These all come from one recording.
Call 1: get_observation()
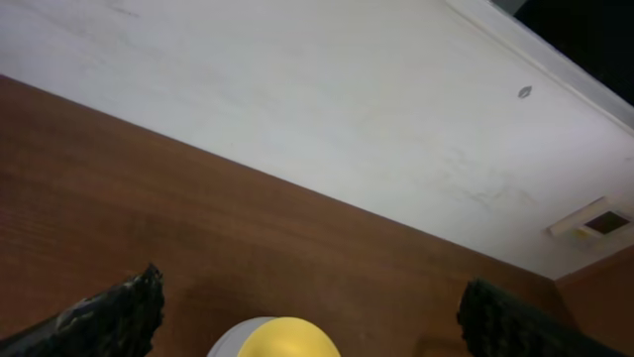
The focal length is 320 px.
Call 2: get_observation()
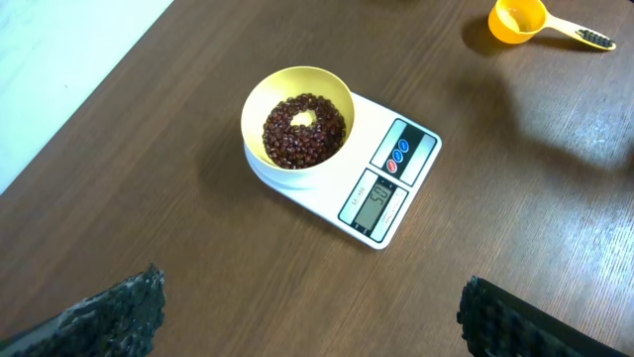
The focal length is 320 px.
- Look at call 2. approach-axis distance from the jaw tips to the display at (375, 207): 23.6 cm.
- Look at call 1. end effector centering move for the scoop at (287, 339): Left: 3.1 cm; down: 23.2 cm.
